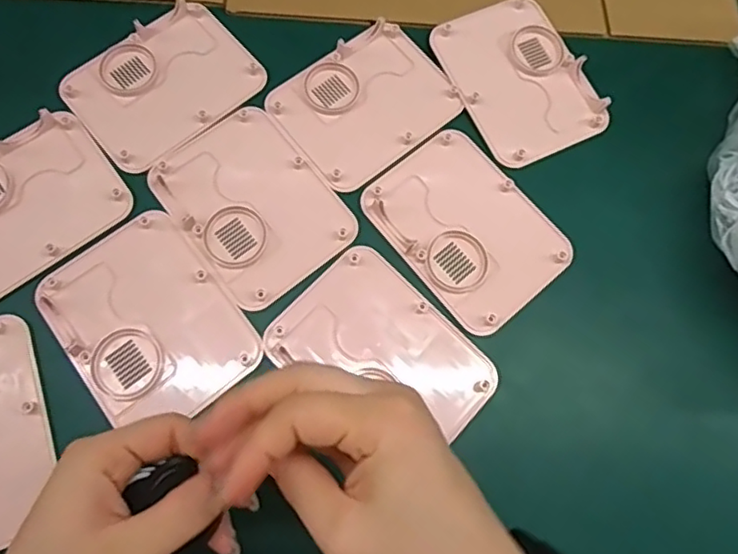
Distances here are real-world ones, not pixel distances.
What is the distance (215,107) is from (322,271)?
0.14 meters

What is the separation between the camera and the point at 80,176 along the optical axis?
398mm

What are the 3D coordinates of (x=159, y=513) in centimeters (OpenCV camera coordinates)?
(-8.7, 9.7, 26.4)

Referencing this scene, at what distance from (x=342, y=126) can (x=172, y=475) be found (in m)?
0.26

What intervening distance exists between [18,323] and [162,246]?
0.10m

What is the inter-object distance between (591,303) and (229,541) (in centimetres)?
27.1

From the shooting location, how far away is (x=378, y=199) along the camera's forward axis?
1.356 ft

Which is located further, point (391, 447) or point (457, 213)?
point (457, 213)

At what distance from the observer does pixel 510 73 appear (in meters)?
0.45

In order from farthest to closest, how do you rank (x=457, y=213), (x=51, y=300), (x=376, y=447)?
(x=457, y=213)
(x=51, y=300)
(x=376, y=447)

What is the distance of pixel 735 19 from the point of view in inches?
18.89

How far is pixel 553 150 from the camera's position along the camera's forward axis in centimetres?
44.4

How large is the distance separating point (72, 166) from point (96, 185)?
0.98 inches

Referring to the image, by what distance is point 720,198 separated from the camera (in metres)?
0.42

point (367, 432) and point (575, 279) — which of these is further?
point (575, 279)

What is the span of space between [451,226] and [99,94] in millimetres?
269

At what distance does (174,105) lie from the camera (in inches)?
16.44

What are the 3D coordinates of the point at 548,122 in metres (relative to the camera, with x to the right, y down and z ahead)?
(0.132, -0.115, 0.449)

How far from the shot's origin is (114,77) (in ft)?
1.39

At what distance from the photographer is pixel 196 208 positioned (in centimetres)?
39.9

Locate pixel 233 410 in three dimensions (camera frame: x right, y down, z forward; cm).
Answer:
(-5.8, 5.5, 26.4)

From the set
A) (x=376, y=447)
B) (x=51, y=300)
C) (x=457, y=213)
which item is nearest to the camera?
(x=376, y=447)
